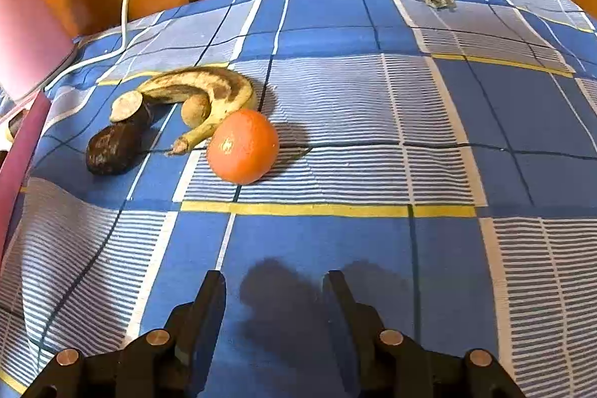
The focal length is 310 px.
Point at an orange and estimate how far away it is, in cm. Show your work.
Pixel: (242, 150)
Endpoints: (221, 178), (266, 118)
Size in pixels = sqrt((266 - 221)^2 + (178 - 118)^2) = 75 px
Physical size: about 3.9 cm
Distance = focal length * physical size / size in pixels = 310 * 3.9 / 75 = 16.1 cm
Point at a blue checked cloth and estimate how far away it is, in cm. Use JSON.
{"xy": [485, 163], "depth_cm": 15.1}
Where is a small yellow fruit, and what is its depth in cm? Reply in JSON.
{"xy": [194, 111], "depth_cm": 20.5}
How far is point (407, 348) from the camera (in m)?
0.073
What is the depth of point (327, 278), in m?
0.115
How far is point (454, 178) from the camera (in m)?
0.150
